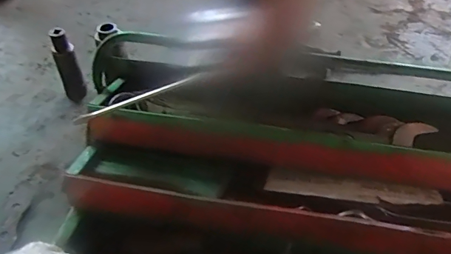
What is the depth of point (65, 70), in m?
0.754
